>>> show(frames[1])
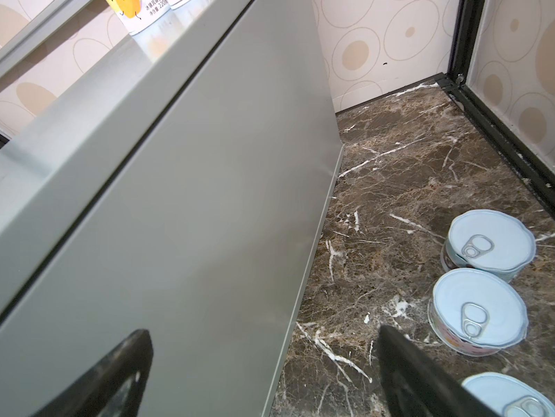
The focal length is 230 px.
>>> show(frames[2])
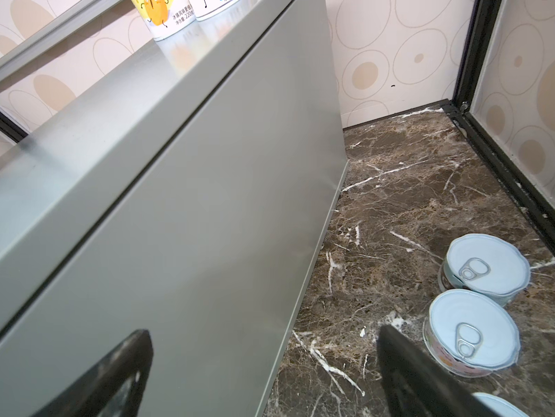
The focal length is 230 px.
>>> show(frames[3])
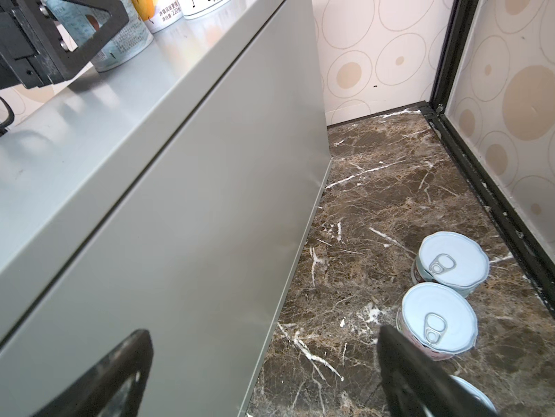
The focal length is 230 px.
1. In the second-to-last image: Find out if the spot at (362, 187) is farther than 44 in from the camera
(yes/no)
no
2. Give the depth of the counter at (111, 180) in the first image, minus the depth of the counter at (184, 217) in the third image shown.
-2.1 in
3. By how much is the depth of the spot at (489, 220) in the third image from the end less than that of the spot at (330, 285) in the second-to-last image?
4.1 in
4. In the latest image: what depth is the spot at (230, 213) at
around 9.1 in
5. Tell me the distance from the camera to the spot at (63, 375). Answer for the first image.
around 4.4 in
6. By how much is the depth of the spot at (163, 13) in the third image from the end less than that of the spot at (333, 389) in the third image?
2.5 in
